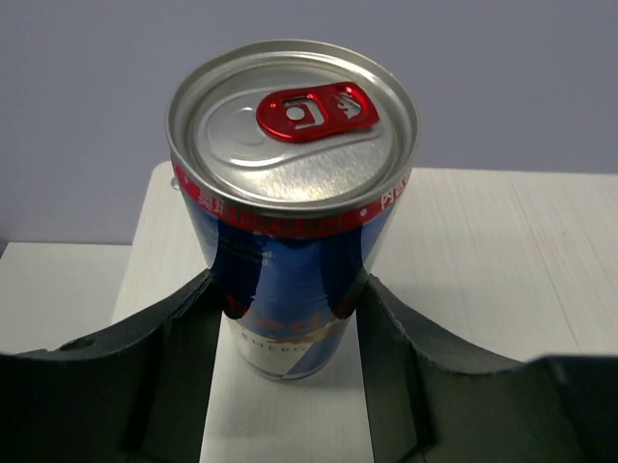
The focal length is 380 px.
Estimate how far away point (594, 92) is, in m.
0.390
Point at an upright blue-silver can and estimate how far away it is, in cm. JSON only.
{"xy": [291, 145], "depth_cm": 8.1}
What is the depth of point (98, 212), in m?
0.539
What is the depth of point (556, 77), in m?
0.375
